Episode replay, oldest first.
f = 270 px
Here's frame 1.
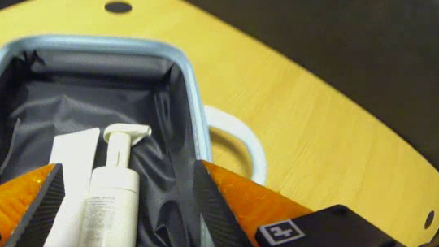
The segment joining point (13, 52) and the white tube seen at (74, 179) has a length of 0.179 m.
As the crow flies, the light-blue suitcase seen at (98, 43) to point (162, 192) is 0.200 m.
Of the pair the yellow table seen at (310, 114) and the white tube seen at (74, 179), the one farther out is the yellow table.
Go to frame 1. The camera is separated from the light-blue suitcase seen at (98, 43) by 0.256 m.
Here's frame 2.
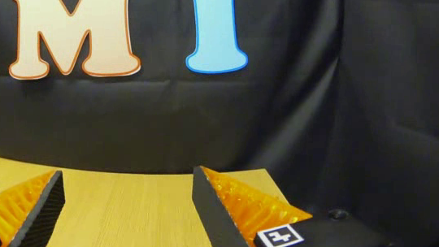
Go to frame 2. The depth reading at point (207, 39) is 0.665 m.
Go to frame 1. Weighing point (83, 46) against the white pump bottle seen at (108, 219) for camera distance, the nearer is the white pump bottle seen at (108, 219).
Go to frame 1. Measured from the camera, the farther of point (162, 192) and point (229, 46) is point (229, 46).
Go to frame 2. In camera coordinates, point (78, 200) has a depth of 0.597 m.
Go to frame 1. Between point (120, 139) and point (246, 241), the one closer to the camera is point (246, 241).
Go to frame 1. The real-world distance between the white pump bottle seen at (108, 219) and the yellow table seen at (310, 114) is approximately 0.339 m.
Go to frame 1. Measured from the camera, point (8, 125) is 0.216 m away.
